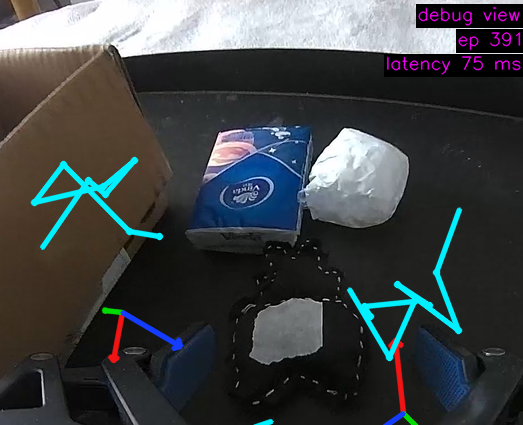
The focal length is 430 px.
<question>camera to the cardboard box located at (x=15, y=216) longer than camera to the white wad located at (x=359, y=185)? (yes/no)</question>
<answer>No.</answer>
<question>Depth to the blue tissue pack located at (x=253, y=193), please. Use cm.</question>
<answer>17.3 centimeters.</answer>
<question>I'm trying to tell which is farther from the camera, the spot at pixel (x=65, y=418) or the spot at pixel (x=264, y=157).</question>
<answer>The spot at pixel (x=264, y=157).</answer>
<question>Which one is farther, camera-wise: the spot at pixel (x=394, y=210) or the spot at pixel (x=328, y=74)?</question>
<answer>The spot at pixel (x=328, y=74).</answer>
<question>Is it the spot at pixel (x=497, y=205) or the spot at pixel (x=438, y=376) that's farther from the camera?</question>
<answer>The spot at pixel (x=497, y=205).</answer>
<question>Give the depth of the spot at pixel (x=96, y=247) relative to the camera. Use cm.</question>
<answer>15.7 centimeters.</answer>
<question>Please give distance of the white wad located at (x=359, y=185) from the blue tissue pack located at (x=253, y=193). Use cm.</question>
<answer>4.3 centimeters.</answer>
